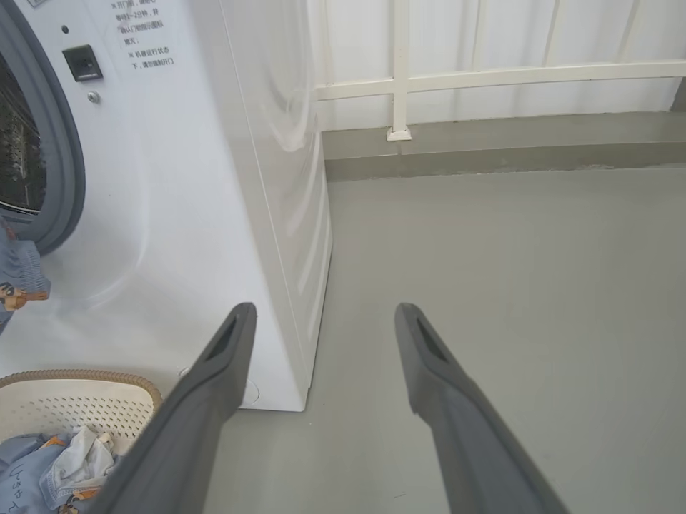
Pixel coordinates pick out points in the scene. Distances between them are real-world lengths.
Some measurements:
distance point (378, 172) and point (296, 490)
Reply in plain English.
=> approx 79.4 cm
Point (433, 86) is it farther from camera than point (132, 363)?
=> yes
Range to point (198, 143)? Reply in plain English.
=> That's 23.9 cm.
I want to know how far point (296, 490) is from the camera. Reply in plain English.
=> Roughly 42.3 cm.
depth of point (378, 172)
Reply in plain English.
=> It's 99.8 cm away.
At what distance from the camera does point (444, 195) appear? Reply in plain English.
=> Point (444, 195) sits about 91.1 cm away.
From point (198, 143), how far is point (132, 363)? Reply in plain English.
=> They're about 34.2 cm apart.
